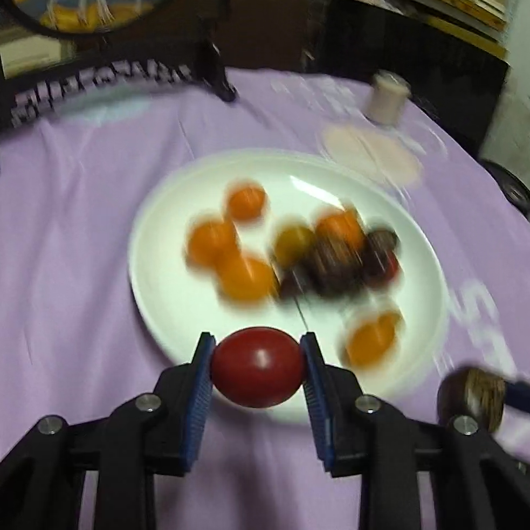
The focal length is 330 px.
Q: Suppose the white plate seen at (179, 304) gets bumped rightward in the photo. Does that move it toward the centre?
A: Yes.
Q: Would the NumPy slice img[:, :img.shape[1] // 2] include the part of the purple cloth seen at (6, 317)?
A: Yes.
